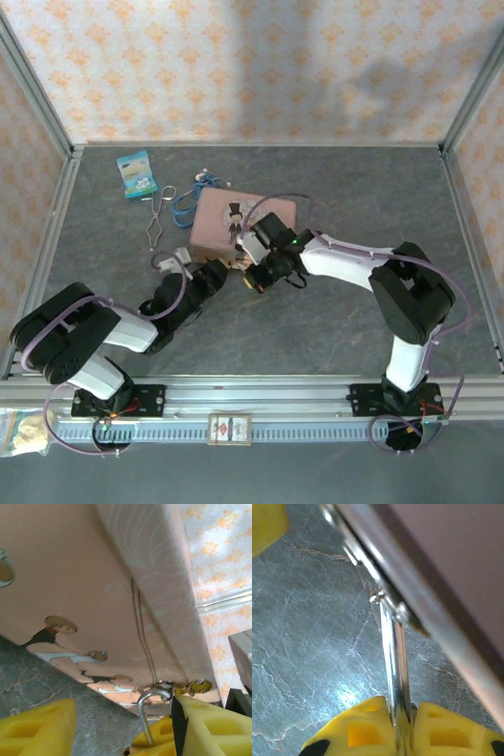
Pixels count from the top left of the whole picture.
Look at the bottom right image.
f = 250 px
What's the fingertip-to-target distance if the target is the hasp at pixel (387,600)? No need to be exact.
about 5 cm

